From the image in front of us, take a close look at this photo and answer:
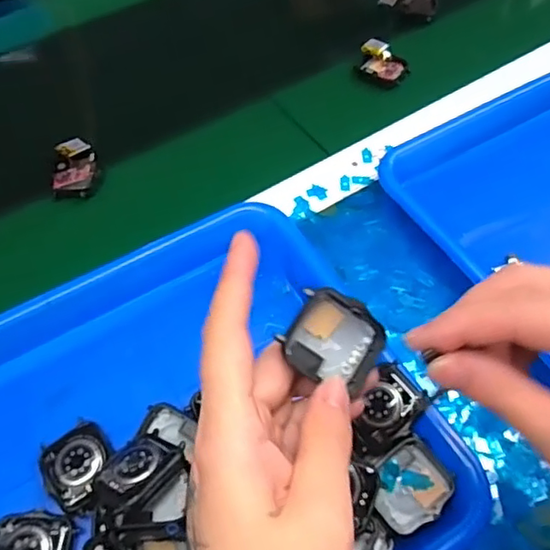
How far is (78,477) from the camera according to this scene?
32.5 centimetres

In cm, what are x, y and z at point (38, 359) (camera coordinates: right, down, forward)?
(-14.7, 5.1, 36.1)

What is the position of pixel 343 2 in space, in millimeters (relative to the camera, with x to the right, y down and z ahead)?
(142, -563, 1145)

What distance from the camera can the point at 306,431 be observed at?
22.4 centimetres

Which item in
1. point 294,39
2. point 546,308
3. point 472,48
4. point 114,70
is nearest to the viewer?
point 546,308

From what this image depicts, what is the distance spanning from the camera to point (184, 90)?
1080 millimetres

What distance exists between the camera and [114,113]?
1.024 meters

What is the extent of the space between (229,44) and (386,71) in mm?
649

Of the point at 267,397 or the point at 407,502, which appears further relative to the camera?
the point at 407,502

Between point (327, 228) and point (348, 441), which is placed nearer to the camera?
point (348, 441)

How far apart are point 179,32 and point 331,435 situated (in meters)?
0.971

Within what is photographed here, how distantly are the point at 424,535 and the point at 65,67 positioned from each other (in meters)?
0.938

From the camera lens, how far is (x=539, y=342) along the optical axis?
20.4cm

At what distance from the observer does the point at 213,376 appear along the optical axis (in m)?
0.215

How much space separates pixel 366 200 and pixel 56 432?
0.880ft

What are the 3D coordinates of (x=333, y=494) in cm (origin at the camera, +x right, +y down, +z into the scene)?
(2.1, 7.8, 20.8)

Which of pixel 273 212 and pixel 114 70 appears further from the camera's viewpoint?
pixel 114 70

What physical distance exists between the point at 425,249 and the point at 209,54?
2.645 feet

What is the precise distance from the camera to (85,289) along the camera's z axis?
0.373m

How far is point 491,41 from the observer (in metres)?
0.597

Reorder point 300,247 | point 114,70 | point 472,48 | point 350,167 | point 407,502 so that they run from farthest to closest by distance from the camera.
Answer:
point 114,70 → point 472,48 → point 350,167 → point 300,247 → point 407,502

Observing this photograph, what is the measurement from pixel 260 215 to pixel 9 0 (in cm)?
44.7

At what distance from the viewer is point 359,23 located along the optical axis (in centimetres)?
118.0
